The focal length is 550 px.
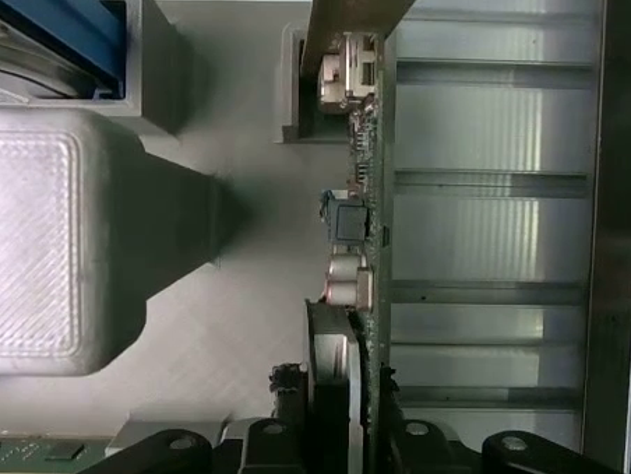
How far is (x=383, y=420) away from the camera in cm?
12.0

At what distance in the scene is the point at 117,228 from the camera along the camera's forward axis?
0.060 m

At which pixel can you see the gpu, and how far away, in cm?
(367, 210), 13.4 cm

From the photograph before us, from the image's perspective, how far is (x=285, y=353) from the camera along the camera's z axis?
19.9cm

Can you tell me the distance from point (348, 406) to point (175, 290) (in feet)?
0.309

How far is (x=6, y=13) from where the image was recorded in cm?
9.8

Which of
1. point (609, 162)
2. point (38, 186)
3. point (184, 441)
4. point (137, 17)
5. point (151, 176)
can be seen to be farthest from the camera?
point (609, 162)

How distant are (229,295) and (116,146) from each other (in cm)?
14.1

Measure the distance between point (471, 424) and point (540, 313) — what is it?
0.049 metres

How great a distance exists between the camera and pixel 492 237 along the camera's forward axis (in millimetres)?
203

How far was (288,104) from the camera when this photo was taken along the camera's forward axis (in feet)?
0.507

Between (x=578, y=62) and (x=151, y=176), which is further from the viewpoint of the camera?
(x=578, y=62)

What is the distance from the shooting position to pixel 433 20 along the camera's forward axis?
197 mm

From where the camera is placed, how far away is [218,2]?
7.53 inches

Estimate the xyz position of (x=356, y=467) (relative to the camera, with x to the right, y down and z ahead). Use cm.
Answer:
(0.9, 5.1, 12.3)

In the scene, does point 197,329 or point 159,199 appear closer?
point 159,199

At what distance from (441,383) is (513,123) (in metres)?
0.099

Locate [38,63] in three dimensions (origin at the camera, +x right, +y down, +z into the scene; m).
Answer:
(-0.064, -0.040, 0.124)
